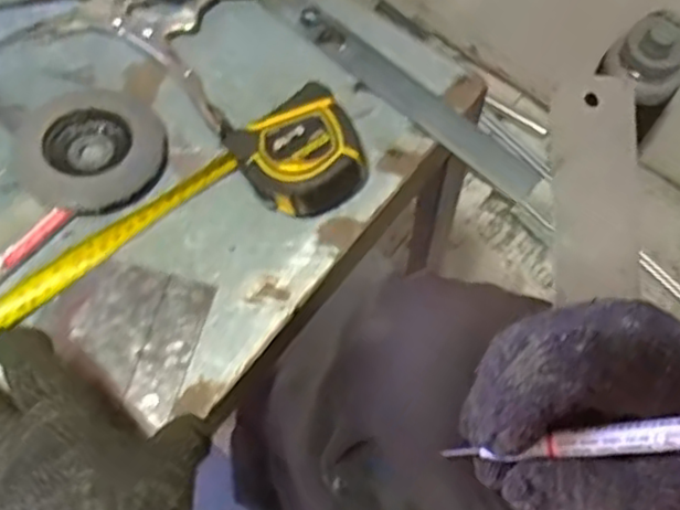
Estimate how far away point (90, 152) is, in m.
0.477
